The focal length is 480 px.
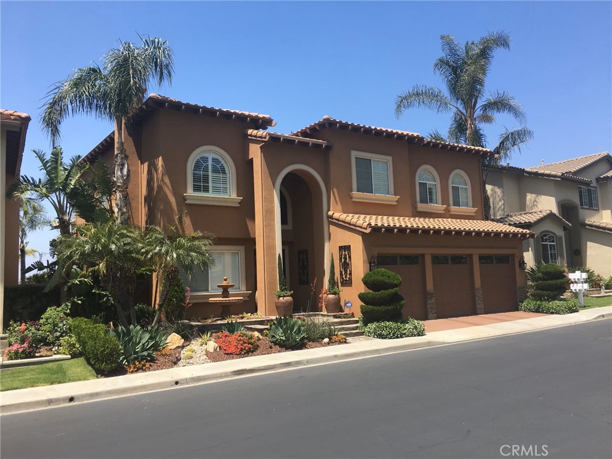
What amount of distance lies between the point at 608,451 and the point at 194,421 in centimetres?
522

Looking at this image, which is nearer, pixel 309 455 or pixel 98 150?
pixel 309 455

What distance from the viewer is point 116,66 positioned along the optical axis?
48.8 feet

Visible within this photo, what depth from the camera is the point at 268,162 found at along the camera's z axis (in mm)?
17188

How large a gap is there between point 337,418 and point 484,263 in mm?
16104

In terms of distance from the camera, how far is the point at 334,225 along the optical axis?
59.0 feet

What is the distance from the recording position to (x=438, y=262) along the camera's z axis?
1930 cm

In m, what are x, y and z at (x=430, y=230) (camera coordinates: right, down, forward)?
(4.71, 0.06, 18.11)

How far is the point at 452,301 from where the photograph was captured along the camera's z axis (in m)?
19.6

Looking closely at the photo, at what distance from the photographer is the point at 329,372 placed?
34.0 feet

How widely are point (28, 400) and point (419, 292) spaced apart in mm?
13800

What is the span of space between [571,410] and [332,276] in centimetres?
1125

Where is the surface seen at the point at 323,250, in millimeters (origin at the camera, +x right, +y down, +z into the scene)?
(647, 806, 18203)

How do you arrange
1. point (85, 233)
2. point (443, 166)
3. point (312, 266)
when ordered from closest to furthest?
point (85, 233), point (312, 266), point (443, 166)

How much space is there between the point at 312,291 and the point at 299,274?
4.20ft

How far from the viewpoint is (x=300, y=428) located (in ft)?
20.7

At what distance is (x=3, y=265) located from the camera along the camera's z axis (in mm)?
12727

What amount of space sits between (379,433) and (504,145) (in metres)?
24.0

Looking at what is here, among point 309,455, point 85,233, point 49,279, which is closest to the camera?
point 309,455

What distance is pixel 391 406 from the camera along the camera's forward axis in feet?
23.8

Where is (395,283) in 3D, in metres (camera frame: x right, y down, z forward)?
(2.91, 1.76, 15.60)

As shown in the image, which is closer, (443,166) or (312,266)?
(312,266)

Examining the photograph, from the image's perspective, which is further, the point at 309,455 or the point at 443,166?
the point at 443,166
